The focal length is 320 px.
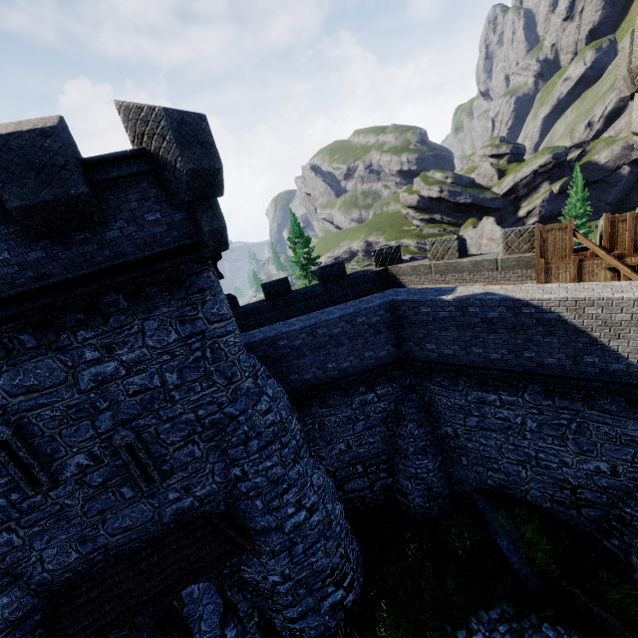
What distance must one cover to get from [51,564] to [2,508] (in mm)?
2217

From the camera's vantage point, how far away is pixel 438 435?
14164 mm

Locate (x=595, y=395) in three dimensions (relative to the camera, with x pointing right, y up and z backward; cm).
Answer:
(852, -235, -983)

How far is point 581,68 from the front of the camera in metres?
73.3

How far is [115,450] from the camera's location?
8.66 metres

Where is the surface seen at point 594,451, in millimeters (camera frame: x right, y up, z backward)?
(9140, -4380, -10578)

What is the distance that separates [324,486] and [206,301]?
798 cm

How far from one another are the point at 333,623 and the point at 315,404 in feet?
25.8

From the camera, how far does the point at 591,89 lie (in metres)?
72.6

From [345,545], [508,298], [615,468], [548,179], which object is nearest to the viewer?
[508,298]

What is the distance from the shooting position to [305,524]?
10828mm

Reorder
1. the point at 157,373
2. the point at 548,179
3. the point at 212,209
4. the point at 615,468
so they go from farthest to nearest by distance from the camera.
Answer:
the point at 548,179
the point at 615,468
the point at 157,373
the point at 212,209

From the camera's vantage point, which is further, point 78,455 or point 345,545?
point 345,545

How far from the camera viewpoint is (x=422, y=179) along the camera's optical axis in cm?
6288

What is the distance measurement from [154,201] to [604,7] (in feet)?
380

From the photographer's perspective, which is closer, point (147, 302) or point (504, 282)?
point (147, 302)

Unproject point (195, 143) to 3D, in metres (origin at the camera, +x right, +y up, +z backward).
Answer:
(-2.76, 3.94, -7.15)

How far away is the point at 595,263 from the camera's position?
35.3ft

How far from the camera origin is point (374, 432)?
1441 centimetres

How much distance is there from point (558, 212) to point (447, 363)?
64333mm

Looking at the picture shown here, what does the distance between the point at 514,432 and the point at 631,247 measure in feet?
23.9

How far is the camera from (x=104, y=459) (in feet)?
28.2

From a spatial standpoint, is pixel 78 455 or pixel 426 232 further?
pixel 426 232
